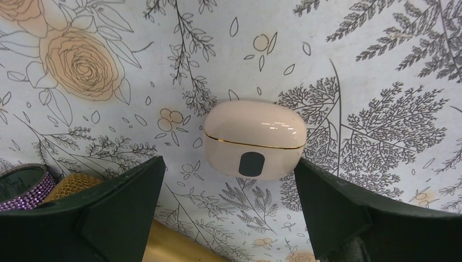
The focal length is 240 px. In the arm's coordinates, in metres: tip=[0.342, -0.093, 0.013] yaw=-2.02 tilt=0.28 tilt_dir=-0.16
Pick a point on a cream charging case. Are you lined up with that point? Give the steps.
Cream charging case: at (254, 130)
Spot straight below the gripper: (229, 158)
Offset right in the picture ≈ 0.015 m
Offset up in the picture ≈ 0.038 m
Picture right, in the arm's axes = (cos(yaw), sin(yaw)) = (cos(-2.02), sin(-2.02)) = (-0.434, -0.901)
Picture up, in the arm's axes = (-sin(yaw), cos(yaw)) = (0.901, -0.434)
Move = offset right × picture right + offset up × picture up = 0.015 × (-0.434, -0.901) + 0.038 × (0.901, -0.434) = (0.028, -0.030) m
Goal = tip + move = (0.342, -0.093) + (0.028, -0.030) = (0.370, -0.123) m
Distance to move = √(0.028² + (-0.030)²) = 0.041 m
Lined up (within 0.02 m)? 0.041 ≥ 0.02, so no
